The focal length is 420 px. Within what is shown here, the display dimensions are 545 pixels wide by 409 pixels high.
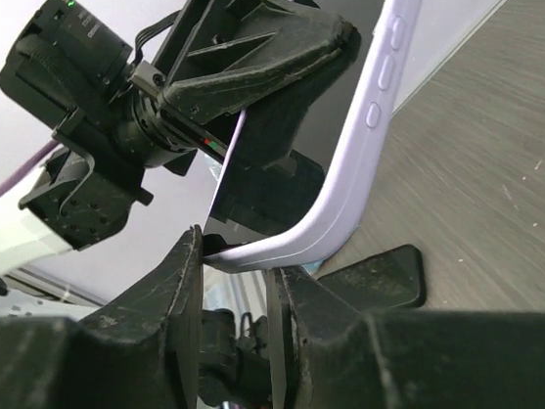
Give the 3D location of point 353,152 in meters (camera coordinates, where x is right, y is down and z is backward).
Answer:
(0.020, -0.013, -0.104)

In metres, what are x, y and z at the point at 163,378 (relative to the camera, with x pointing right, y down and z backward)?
(-0.018, 0.028, -0.068)

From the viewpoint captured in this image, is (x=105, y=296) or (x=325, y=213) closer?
(x=325, y=213)

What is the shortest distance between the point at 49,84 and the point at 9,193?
4.51 inches

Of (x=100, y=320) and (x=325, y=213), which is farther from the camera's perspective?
(x=325, y=213)

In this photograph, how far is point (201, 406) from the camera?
2.034ft

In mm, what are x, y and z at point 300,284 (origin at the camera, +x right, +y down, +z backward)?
(6, 19, -100)

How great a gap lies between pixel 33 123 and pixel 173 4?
0.272 m

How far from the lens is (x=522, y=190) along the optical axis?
16.85 inches

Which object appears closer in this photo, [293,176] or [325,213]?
[325,213]

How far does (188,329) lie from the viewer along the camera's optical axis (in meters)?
0.096

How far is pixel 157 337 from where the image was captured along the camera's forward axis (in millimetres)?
64

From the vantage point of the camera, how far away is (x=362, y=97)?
110 mm

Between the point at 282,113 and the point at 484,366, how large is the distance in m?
0.127

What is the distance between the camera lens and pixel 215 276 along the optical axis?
0.791m

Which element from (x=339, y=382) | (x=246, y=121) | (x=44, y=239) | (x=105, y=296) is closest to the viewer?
(x=339, y=382)

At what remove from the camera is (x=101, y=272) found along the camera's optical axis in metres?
0.764

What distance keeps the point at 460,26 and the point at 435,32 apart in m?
0.037

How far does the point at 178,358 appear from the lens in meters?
0.082

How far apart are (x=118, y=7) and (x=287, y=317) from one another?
596 millimetres

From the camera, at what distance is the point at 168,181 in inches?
27.89

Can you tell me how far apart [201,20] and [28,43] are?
0.340ft

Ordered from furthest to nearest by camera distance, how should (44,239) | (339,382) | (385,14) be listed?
1. (44,239)
2. (385,14)
3. (339,382)
